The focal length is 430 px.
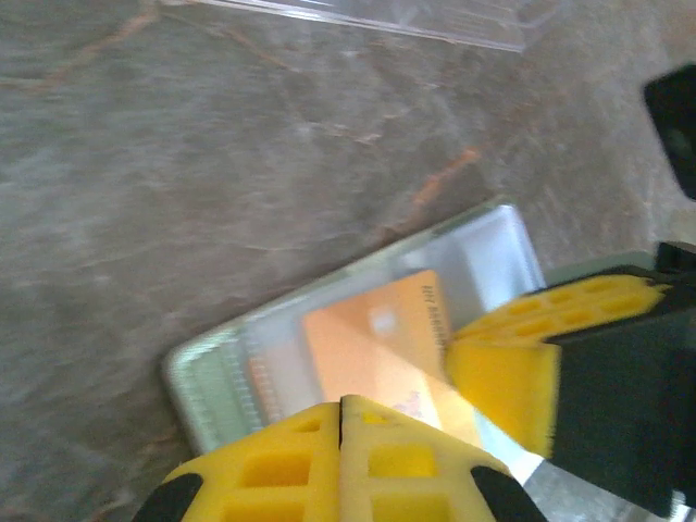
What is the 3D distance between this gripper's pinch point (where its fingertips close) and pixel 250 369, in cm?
3.1

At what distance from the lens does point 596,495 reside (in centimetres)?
20.2

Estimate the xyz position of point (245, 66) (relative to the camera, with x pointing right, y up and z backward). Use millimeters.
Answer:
(-29, 58, -126)

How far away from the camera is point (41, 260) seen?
0.089 m

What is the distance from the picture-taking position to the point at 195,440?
0.333 feet

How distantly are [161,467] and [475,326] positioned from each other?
0.341 feet

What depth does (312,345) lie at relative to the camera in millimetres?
120

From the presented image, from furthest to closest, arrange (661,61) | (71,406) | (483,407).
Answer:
(661,61)
(483,407)
(71,406)

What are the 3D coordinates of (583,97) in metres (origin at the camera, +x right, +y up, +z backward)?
(0.152, 0.104, -0.268)

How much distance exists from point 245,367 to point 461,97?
150 millimetres

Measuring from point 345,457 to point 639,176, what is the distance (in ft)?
1.094

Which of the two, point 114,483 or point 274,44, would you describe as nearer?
point 114,483

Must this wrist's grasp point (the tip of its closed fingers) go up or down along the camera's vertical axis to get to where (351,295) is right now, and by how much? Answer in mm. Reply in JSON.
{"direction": "up", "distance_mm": 25}

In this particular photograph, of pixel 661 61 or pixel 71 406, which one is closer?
pixel 71 406

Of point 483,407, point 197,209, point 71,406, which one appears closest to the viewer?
point 71,406

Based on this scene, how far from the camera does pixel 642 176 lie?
1.010 ft

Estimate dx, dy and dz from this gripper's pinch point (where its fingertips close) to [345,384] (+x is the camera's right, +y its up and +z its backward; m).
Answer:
(0.000, 0.000, -0.029)

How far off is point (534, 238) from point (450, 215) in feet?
0.201

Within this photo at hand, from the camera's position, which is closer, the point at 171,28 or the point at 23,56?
the point at 23,56

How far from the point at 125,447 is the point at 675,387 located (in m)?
0.131

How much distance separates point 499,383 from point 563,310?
3.1cm

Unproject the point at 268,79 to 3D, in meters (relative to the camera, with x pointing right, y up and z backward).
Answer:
(-0.023, 0.056, -0.130)

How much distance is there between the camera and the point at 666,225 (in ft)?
1.053

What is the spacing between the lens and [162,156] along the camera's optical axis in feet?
0.353

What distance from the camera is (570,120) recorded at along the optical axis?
9.93 inches

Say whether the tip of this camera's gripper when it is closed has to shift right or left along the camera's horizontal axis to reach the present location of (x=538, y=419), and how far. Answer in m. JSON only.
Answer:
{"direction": "right", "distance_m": 0.052}

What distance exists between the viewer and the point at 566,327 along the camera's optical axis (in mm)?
121
